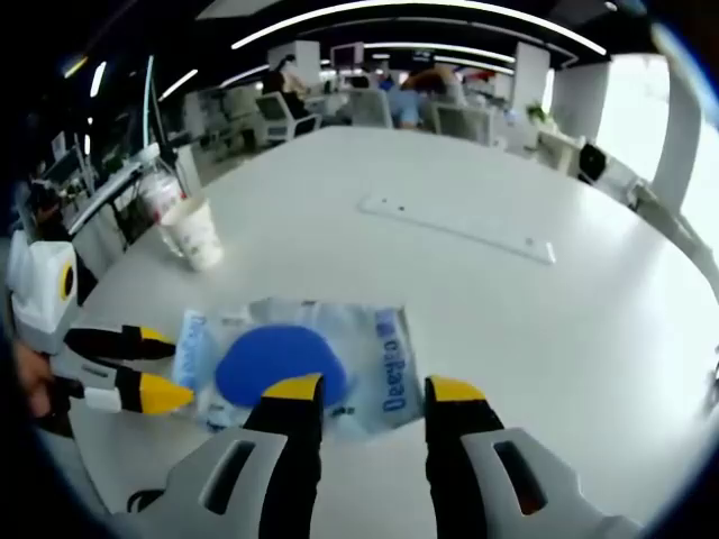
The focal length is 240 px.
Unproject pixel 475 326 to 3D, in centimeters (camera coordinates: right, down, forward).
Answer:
(9.7, 4.9, 20.3)

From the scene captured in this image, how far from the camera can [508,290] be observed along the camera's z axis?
9.12 inches

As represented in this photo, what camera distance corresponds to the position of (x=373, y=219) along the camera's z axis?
0.326 m

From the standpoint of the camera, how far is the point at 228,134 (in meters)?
3.314

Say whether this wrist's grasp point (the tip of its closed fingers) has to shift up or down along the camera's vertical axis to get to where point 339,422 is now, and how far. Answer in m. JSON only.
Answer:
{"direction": "down", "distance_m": 0.047}

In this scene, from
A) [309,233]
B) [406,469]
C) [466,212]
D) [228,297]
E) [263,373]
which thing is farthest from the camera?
[466,212]

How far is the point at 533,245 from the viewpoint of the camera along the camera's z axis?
0.944 feet

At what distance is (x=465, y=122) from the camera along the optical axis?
1330mm

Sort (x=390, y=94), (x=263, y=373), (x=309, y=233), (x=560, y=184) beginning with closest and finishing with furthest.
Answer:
1. (x=263, y=373)
2. (x=309, y=233)
3. (x=560, y=184)
4. (x=390, y=94)

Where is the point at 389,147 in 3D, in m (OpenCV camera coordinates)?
(0.050, -0.344, 0.587)

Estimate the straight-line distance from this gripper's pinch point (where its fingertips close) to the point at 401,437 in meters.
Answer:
0.062

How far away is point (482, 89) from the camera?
344.4cm

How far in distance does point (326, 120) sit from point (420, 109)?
1.143 m

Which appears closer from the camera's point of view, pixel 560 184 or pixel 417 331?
pixel 417 331

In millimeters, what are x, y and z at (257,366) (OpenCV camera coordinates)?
(-90, 74, 164)

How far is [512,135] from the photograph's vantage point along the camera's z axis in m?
2.109

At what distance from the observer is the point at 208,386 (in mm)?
151

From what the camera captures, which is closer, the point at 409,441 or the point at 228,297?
the point at 409,441

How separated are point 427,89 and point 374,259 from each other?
1.766 meters

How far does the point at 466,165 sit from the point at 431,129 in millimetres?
1357

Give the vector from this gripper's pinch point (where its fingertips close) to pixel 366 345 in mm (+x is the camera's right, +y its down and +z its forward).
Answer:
(-15, 2, 55)

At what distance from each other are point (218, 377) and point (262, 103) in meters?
2.402

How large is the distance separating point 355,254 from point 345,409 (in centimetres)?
17.3

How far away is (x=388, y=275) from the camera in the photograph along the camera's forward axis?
249 mm

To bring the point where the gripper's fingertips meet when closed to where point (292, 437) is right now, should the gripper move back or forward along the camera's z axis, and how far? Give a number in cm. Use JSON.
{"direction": "back", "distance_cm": 6.7}

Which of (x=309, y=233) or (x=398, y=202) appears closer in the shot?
(x=309, y=233)

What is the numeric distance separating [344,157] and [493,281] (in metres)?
0.452
